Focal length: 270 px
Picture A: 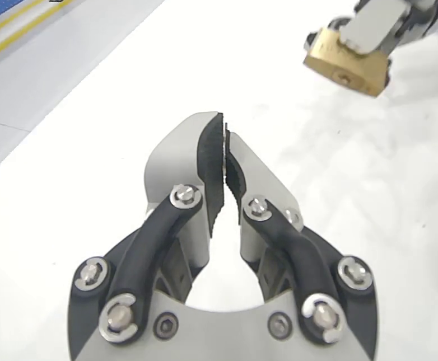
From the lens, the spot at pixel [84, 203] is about 32.5 cm away.
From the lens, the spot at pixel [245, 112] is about 37.6 cm away.
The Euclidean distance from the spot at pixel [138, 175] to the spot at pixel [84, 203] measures 6.7 cm.
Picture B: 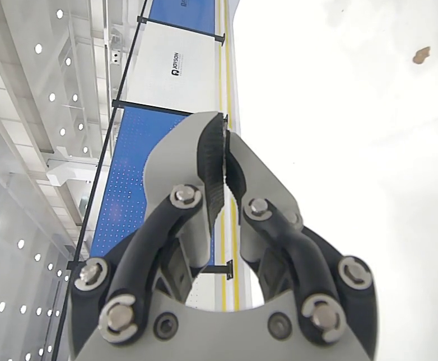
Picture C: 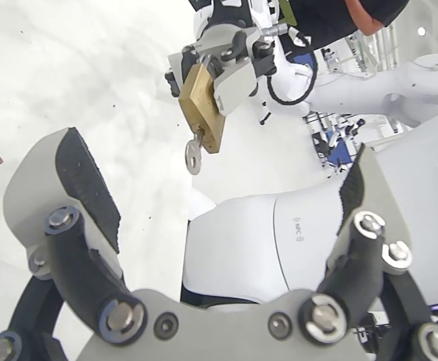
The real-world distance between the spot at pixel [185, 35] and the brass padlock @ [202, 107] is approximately 48.2 cm.
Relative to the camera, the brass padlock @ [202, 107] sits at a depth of 14.2 cm.
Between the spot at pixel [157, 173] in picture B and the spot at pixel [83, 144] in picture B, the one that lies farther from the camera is the spot at pixel [83, 144] in picture B.
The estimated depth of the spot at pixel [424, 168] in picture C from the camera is 34.3 cm.
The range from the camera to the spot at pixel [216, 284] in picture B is 222.6 cm.
